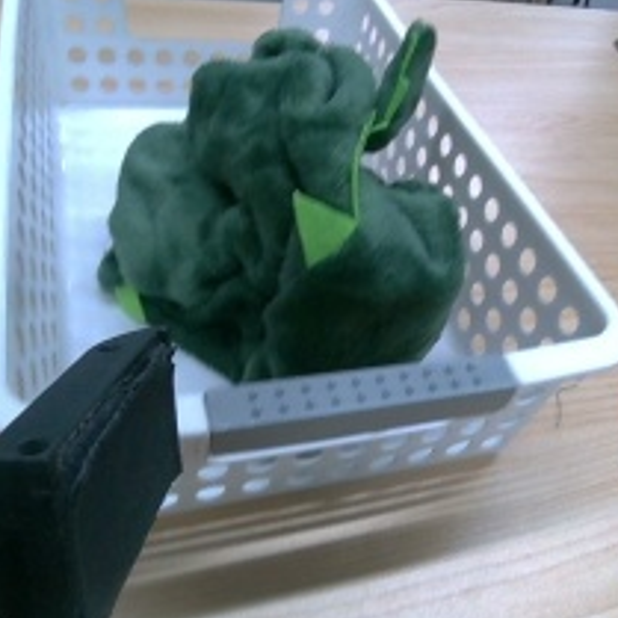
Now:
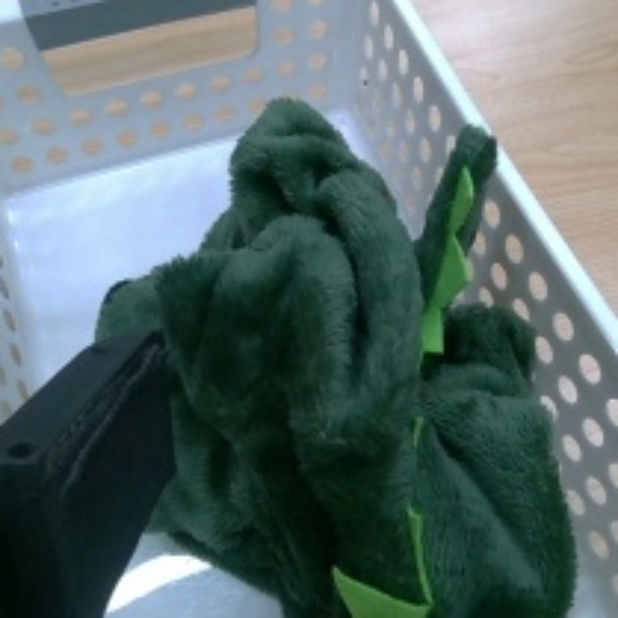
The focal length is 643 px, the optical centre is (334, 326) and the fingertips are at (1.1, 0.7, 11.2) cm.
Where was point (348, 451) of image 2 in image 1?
[317, 119]
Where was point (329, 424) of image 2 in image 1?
[307, 110]
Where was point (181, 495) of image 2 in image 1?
[175, 251]
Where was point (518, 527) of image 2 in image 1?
[425, 237]
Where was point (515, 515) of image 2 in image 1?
[424, 232]
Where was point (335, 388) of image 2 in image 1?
[313, 98]
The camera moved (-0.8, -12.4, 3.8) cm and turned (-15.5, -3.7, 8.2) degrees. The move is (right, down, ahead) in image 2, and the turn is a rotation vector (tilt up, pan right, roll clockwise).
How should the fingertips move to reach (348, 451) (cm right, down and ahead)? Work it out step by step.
In image 1: (317, 119)
Lens distortion: small
Without the rotation = (317, 119) rotated by (15.5, 3.7, -8.2) degrees = (312, -94)
Parallax in y = -94 − 451 = -545 px
Pixels from centre = -94 − 326 = -420 px
Depth = (focal length × move down − pixels from centre × move ahead) / parallax = (643 × (-12.4) − (-420) × 3.8) / (-545) = (-7973.2 − (-1596)) / (-545) = -6377.2 / (-545) = 11.7 cm
Right of the camera = (x − centre x) × depth / focal length = (348 − 334) × 11.7 / 643 = 0.3 cm
Down from the camera = (y − centre y) × depth / focal length = (451 − 326) × 11.7 / 643 = 2.3 cm
From the fingertips = (right, down, depth) − fingertips = (0.3, 2.3, 11.7) − (1.1, 0.7, 11.2) = (-0.8, 1.6, 0.5) cm
Would the fingertips close on that exact spot? maybe
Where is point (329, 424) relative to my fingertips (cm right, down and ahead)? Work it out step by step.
In image 1: (307, 110)
Lens distortion: small
Without the rotation = (307, 110) rotated by (15.5, 3.7, -8.2) degrees = (299, -103)
Parallax in y = -103 − 424 = -527 px
Pixels from centre = -103 − 326 = -429 px
Depth = (focal length × move down − pixels from centre × move ahead) / parallax = (643 × (-12.4) − (-429) × 3.8) / (-527) = (-7973.2 − (-1630.2)) / (-527) = -6343 / (-527) = 12.0 cm
Right of the camera = (x − centre x) × depth / focal length = (329 − 334) × 12.0 / 643 = -0.1 cm
Down from the camera = (y − centre y) × depth / focal length = (424 − 326) × 12.0 / 643 = 1.8 cm
From the fingertips = (right, down, depth) − fingertips = (-0.1, 1.8, 12.0) − (1.1, 0.7, 11.2) = (-1.2, 1.1, 0.8) cm
Would the fingertips close on that exact spot? maybe
